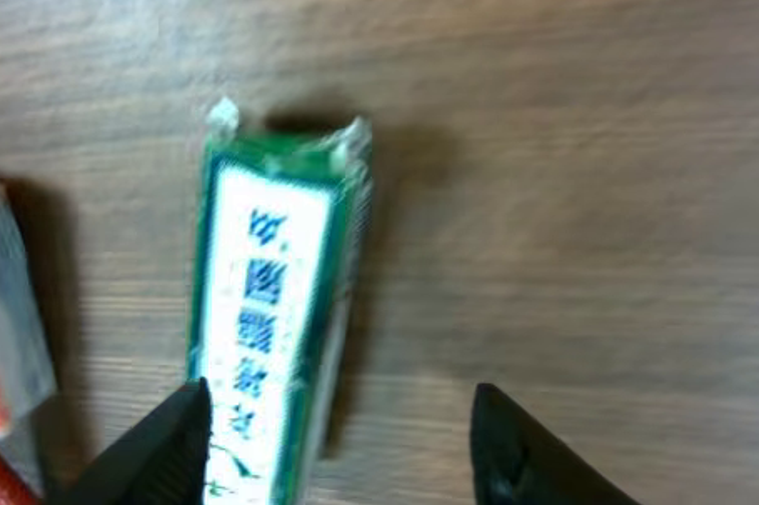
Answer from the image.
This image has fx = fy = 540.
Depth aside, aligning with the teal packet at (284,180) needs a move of 10 millimeters left and 36 millimeters up.
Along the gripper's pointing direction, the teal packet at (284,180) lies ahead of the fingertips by 18 millimeters.
